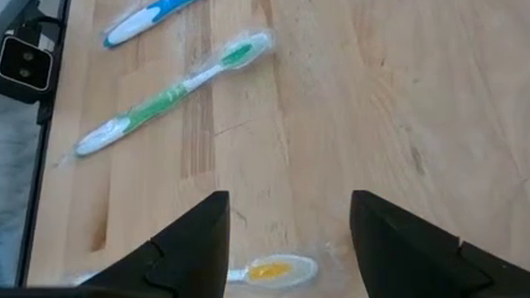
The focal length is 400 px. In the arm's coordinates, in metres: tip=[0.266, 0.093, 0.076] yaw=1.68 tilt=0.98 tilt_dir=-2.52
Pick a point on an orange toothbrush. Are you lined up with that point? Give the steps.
Orange toothbrush: pixel (272, 272)
Spot straight below the gripper: (386, 248)
Error right in the picture ≈ -0.052 m
Error up in the picture ≈ -0.006 m
Picture right, in the arm's axes = (cos(yaw), sin(yaw)) = (cos(1.68), sin(1.68)) = (-0.109, 0.994)
Picture up, in the arm's axes = (-sin(yaw), cos(yaw)) = (-0.994, -0.109)
Move = error right · picture right + error up · picture up = -0.052 · (-0.109, 0.994) + (-0.006) · (-0.994, -0.109) = (0.012, -0.051) m
New position = tip + move = (0.266, 0.093) + (0.012, -0.051) = (0.278, 0.042) m
Distance to move = √(0.012² + (-0.051)²) = 0.052 m
Lined up (within 0.02 m)? 0.052 ≥ 0.02, so no
